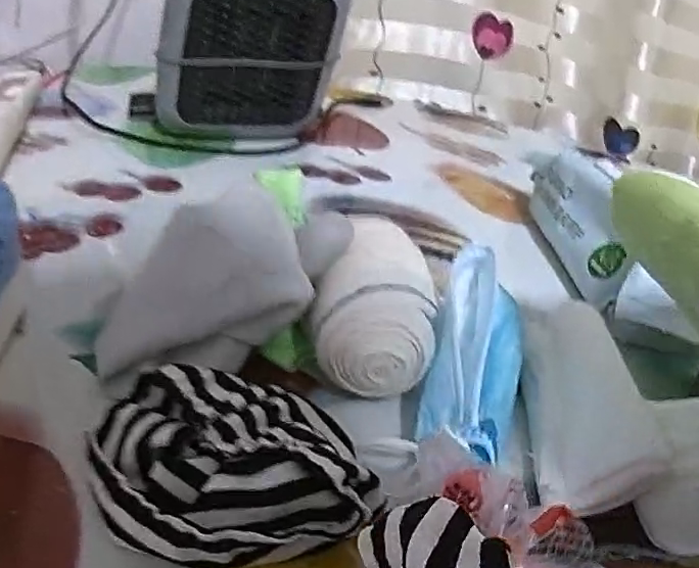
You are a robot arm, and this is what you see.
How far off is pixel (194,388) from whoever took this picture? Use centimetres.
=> About 19.1 cm from the camera.
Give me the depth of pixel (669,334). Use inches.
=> Approximately 10.9 in.
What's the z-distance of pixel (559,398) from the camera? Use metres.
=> Depth: 0.224 m.
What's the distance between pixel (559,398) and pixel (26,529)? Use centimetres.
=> Close to 19.1 cm.
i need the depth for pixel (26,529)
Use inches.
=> The camera is 6.4 in from pixel (26,529).
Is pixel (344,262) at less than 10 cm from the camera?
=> no
